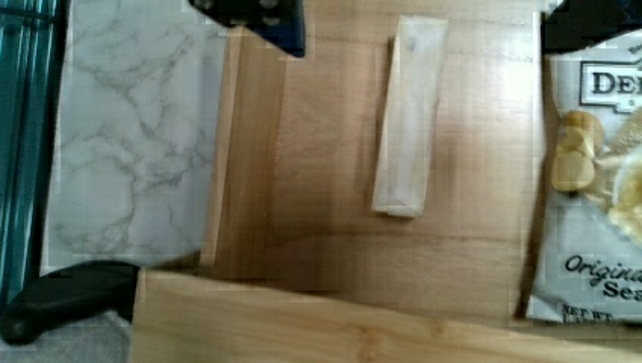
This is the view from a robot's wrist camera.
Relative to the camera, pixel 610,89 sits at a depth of 25.8 cm.
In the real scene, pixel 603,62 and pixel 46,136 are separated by 41.8 cm, point to point.
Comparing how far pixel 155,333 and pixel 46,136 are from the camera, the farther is pixel 46,136.
